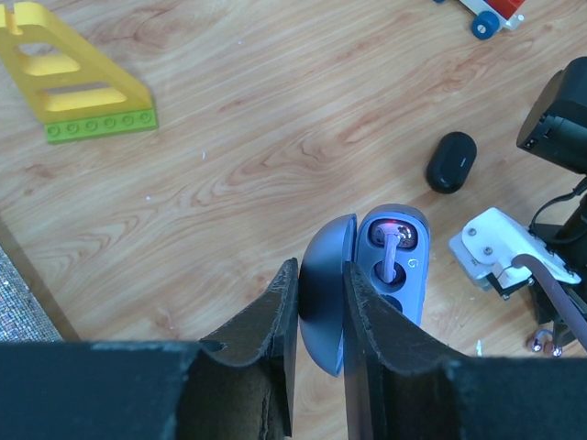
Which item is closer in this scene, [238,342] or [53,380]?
[53,380]

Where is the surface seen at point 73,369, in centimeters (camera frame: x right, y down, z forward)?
(-1.8, 1.2, 3.4)

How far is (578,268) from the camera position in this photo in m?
0.268

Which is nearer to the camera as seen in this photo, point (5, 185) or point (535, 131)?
point (535, 131)

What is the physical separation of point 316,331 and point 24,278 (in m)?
0.326

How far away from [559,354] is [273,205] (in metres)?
0.307

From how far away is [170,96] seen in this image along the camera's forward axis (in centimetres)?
39.6

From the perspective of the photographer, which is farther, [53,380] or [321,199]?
[321,199]

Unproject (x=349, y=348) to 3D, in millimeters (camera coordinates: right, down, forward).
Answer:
(14, 31, 95)

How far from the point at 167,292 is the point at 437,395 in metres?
0.351

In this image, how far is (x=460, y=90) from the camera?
1.358ft

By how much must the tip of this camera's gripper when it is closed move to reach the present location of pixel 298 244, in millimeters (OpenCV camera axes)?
(-6, 4, 226)

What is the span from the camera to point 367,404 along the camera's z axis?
2.42 inches

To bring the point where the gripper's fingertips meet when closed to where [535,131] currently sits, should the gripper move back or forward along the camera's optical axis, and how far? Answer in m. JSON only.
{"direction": "forward", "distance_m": 0.098}

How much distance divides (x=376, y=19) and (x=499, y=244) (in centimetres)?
29.2

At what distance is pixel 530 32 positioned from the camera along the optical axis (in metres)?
0.433

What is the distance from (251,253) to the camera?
37.1cm

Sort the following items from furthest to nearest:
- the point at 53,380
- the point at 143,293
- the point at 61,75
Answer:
the point at 143,293, the point at 61,75, the point at 53,380

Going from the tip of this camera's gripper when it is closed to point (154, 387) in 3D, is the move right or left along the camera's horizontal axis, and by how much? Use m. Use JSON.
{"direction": "left", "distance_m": 0.022}

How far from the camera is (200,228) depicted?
0.373 meters

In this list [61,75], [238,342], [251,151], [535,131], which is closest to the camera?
[238,342]

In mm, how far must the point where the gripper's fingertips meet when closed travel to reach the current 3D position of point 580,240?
230

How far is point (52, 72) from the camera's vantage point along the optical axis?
307 millimetres

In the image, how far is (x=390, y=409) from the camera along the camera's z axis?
0.052m

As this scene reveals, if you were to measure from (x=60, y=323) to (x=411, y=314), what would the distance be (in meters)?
0.322

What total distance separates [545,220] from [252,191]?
0.987 feet

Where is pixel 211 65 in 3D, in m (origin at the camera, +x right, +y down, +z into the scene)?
(-0.081, -0.155, 0.405)
